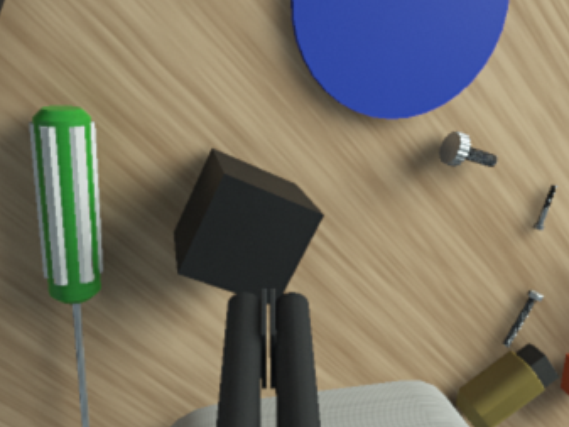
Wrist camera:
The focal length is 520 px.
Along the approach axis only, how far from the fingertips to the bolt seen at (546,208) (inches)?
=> Still 4.3 inches.
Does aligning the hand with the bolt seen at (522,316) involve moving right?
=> yes
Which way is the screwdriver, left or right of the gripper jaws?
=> Pretty sure it's left.
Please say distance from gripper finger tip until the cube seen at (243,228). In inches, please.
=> It's 2.0 inches.
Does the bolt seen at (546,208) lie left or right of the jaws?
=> It's right for the bolt seen at (546,208).
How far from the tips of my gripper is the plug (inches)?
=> 7.2 inches.
